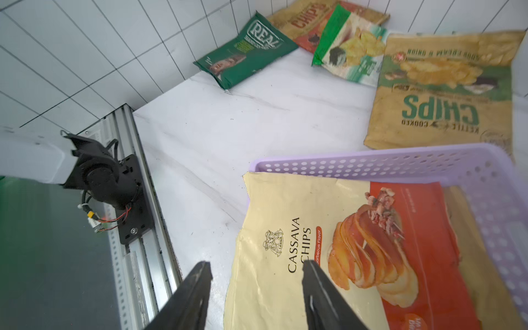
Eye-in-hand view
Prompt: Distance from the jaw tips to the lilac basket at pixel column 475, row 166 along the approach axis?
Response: 17.3 cm.

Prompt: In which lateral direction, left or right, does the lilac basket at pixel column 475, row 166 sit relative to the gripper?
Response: Right.

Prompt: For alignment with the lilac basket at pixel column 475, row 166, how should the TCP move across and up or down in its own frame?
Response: 30.9 cm right; 3.1 cm down.

